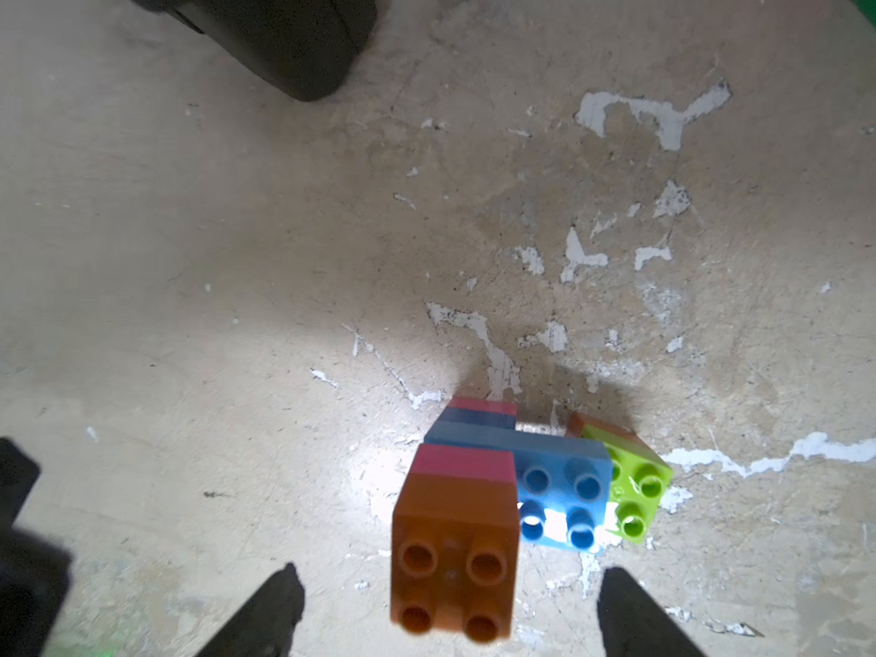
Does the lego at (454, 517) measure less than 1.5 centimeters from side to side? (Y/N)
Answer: N
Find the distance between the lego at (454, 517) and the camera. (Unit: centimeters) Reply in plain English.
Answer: The lego at (454, 517) appears at a camera distance of 9.7 centimeters.
